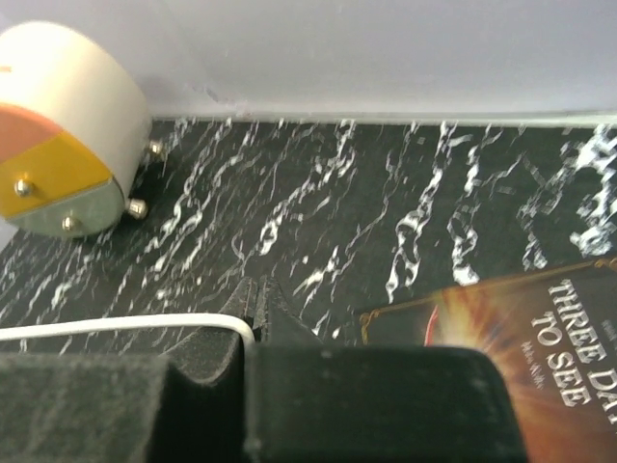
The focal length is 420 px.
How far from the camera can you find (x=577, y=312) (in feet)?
1.008

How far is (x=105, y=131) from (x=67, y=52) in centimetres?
11.0

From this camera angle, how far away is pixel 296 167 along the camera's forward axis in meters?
0.527

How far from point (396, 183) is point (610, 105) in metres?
0.199

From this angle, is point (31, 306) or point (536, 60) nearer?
point (536, 60)

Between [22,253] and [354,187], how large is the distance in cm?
60.8

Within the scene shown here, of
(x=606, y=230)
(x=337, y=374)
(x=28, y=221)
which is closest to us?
(x=337, y=374)

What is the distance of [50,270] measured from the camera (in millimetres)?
631

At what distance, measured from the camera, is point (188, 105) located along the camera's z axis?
70.7 cm

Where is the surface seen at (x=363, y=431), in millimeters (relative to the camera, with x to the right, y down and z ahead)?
(4, 14, 30)

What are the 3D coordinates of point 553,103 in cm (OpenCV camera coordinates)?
(23.6, -12.3, 41.7)

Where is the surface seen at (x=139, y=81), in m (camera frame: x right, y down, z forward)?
(-0.303, -0.269, 0.730)

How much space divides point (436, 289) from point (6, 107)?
1.569 feet

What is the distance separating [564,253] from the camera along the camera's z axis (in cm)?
34.2

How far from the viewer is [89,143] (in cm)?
48.1

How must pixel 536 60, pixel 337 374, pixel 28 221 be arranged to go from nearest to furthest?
1. pixel 337 374
2. pixel 536 60
3. pixel 28 221

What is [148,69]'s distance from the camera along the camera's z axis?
0.692 meters

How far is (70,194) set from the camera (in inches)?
20.82

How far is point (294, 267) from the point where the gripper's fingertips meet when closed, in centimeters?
29.4

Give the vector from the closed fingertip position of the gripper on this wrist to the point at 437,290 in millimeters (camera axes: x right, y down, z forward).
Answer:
(127, 32, 216)

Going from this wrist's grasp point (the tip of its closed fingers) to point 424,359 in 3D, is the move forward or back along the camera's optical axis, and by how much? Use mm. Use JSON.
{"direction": "back", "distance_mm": 114}

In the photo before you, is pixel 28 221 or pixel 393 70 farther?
pixel 28 221

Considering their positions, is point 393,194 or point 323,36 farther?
point 323,36

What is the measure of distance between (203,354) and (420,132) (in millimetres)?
444

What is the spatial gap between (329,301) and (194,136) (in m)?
0.403

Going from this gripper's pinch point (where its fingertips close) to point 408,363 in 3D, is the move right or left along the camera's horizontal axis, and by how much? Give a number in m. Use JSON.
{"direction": "right", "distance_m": 0.026}

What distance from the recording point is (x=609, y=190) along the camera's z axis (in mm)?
355
